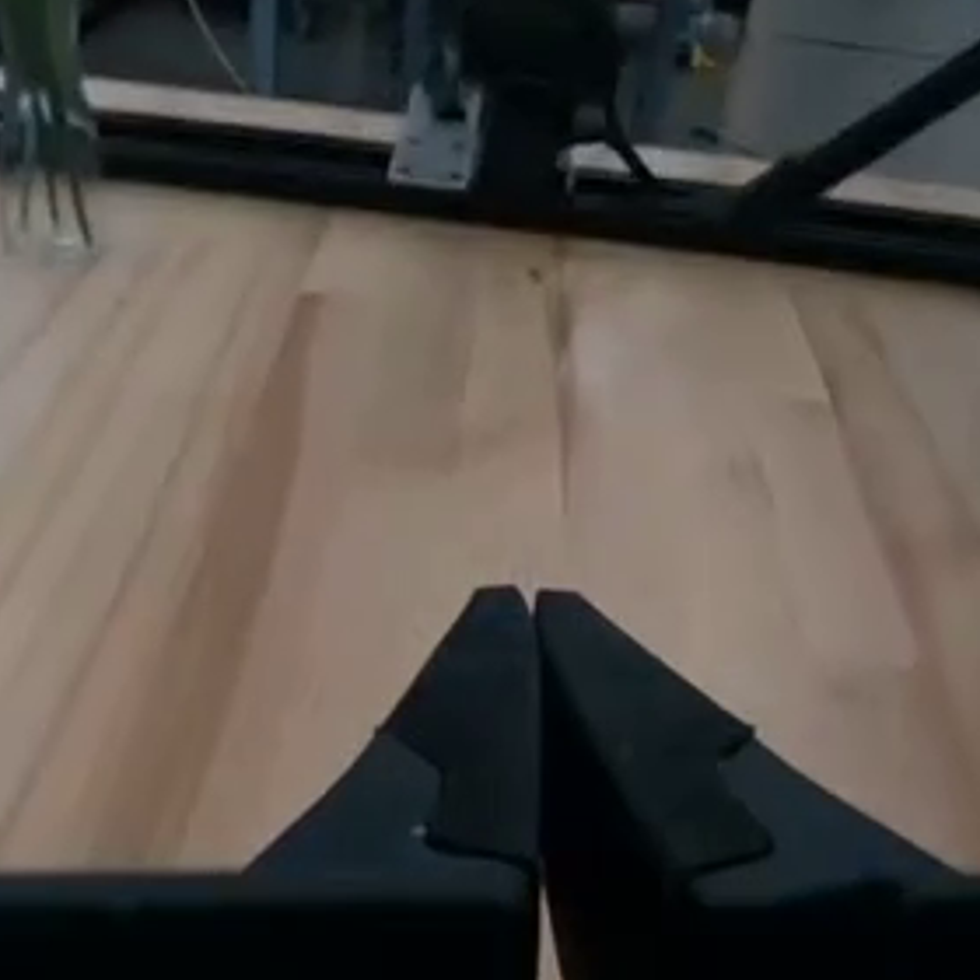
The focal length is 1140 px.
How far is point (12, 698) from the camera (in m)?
0.36
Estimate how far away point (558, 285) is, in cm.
64.8
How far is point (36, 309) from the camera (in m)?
0.57
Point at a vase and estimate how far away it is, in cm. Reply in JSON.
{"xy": [43, 141], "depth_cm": 59.4}
